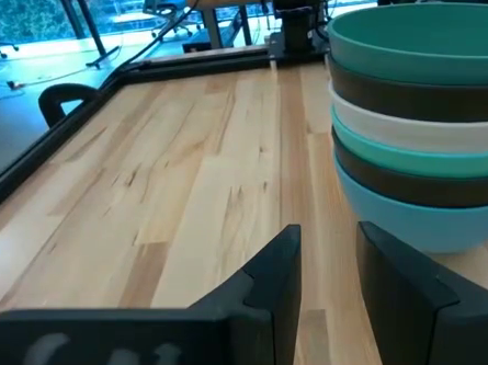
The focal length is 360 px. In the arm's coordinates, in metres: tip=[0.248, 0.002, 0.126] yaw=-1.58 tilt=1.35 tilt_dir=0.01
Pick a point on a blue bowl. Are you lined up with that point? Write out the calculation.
Blue bowl: at (438, 229)
Spot straight below the gripper: below the picture
Gap right in the picture: about 0.071 m
Gap up in the picture: about 0.084 m
Picture right, in the arm's axes = (cos(yaw), sin(yaw)) = (cos(-1.58), sin(-1.58)) = (-0.009, -1.000)
Picture up, in the arm's axes = (-sin(yaw), cos(yaw)) = (1.000, -0.009)
Move = gap right * picture right + gap up * picture up = 0.071 * (-0.009, -1.000) + 0.084 * (1.000, -0.009) = (0.083, -0.072) m
Goal = tip + move = (0.248, 0.002) + (0.083, -0.072) = (0.331, -0.070) m
Distance to move = sqrt(0.083^2 + (-0.072)^2) = 0.110 m
Lined up (within 0.02 m)? 0.110 >= 0.02, so no
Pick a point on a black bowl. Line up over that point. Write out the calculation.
Black bowl: at (447, 103)
Spot straight below the gripper: below the picture
Gap right in the picture: about 0.067 m
Gap up in the picture: about 0.085 m
Picture right, in the arm's axes = (cos(yaw), sin(yaw)) = (cos(-1.58), sin(-1.58)) = (-0.009, -1.000)
Picture up, in the arm's axes = (-sin(yaw), cos(yaw)) = (1.000, -0.009)
Move = gap right * picture right + gap up * picture up = 0.067 * (-0.009, -1.000) + 0.085 * (1.000, -0.009) = (0.084, -0.068) m
Goal = tip + move = (0.248, 0.002) + (0.084, -0.068) = (0.332, -0.066) m
Distance to move = sqrt(0.084^2 + (-0.068)^2) = 0.108 m
Lined up before the move (within 0.02 m)? 0.108 >= 0.02, so no
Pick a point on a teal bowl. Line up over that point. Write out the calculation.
Teal bowl: at (423, 43)
Spot straight below the gripper: below the picture
Gap right in the picture: about 0.094 m
Gap up in the picture: about 0.212 m
Picture right, in the arm's axes = (cos(yaw), sin(yaw)) = (cos(-1.58), sin(-1.58)) = (-0.009, -1.000)
Picture up, in the arm's axes = (-sin(yaw), cos(yaw)) = (1.000, -0.009)
Move = gap right * picture right + gap up * picture up = 0.094 * (-0.009, -1.000) + 0.212 * (1.000, -0.009) = (0.211, -0.096) m
Goal = tip + move = (0.248, 0.002) + (0.211, -0.096) = (0.459, -0.094) m
Distance to move = sqrt(0.211^2 + (-0.096)^2) = 0.232 m
Lined up before the move (within 0.02 m)? 0.232 >= 0.02, so no
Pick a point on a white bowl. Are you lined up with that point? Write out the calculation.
White bowl: at (428, 136)
Spot straight below the gripper: below the picture
Gap right in the picture: about 0.060 m
Gap up in the picture: about 0.087 m
Picture right, in the arm's axes = (cos(yaw), sin(yaw)) = (cos(-1.58), sin(-1.58)) = (-0.009, -1.000)
Picture up, in the arm's axes = (-sin(yaw), cos(yaw)) = (1.000, -0.009)
Move = gap right * picture right + gap up * picture up = 0.060 * (-0.009, -1.000) + 0.087 * (1.000, -0.009) = (0.086, -0.061) m
Goal = tip + move = (0.248, 0.002) + (0.086, -0.061) = (0.334, -0.059) m
Distance to move = sqrt(0.086^2 + (-0.061)^2) = 0.105 m
Lined up (within 0.02 m)? 0.105 >= 0.02, so no
